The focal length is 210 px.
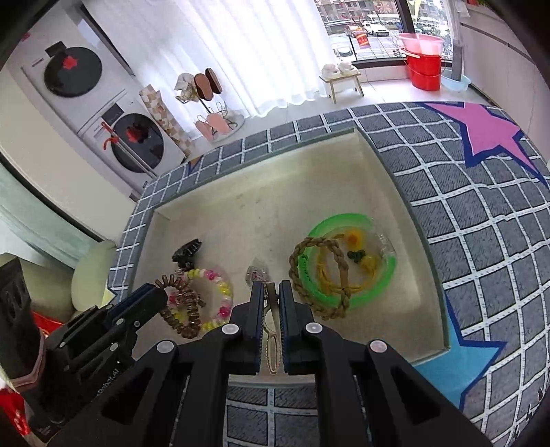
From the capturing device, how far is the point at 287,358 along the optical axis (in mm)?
65

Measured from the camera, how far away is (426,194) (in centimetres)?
15.4

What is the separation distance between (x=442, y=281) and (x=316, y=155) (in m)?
0.17

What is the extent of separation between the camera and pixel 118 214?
853 millimetres

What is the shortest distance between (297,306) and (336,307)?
5.0cm

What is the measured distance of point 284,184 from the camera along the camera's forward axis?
0.23 metres

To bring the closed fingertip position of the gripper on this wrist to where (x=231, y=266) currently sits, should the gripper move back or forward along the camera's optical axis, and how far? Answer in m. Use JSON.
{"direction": "forward", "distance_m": 0.071}

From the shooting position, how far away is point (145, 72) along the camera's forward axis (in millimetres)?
1224

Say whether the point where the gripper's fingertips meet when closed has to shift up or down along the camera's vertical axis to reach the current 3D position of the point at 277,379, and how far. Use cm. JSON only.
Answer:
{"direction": "down", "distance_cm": 5.1}

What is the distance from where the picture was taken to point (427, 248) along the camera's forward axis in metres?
0.11

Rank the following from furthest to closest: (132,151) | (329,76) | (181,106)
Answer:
1. (181,106)
2. (329,76)
3. (132,151)

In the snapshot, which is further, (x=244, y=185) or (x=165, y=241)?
(x=165, y=241)

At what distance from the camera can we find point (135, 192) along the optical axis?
124.5cm

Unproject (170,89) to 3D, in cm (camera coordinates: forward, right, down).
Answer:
(140.8, -88.1, -129.6)

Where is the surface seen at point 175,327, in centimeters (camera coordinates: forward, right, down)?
(17.9, -9.3, 9.2)

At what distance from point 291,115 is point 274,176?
145.3 cm

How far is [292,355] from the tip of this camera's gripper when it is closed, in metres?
0.06

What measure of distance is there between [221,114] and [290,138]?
1.58 m

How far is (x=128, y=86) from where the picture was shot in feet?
3.55

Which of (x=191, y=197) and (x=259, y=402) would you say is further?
(x=191, y=197)

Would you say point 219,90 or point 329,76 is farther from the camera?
point 219,90

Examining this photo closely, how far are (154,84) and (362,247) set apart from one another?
2.13 meters

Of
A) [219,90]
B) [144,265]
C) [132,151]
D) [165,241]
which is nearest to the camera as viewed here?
[144,265]

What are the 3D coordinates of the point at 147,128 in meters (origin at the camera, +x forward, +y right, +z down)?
(1.317, -0.960, -0.843)

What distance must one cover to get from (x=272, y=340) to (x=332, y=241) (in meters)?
0.08

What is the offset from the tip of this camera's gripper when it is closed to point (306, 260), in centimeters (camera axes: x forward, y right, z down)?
(2.8, 2.7, -1.7)

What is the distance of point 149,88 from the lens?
3.874 feet
